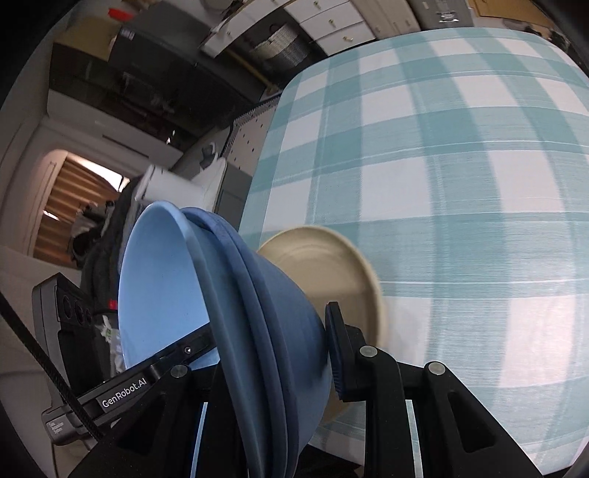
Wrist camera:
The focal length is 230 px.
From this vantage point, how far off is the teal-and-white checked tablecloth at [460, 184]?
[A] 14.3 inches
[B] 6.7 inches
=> B
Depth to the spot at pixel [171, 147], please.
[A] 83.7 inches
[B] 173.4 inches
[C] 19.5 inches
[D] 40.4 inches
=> A
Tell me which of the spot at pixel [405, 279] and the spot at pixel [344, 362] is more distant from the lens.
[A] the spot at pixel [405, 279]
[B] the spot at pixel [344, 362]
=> A
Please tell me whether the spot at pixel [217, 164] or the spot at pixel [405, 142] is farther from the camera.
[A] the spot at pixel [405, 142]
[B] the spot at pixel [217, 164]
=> B
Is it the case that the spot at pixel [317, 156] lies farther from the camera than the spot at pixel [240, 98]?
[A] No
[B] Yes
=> A
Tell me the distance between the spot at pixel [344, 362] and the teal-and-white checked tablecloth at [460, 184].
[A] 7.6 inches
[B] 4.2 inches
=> A
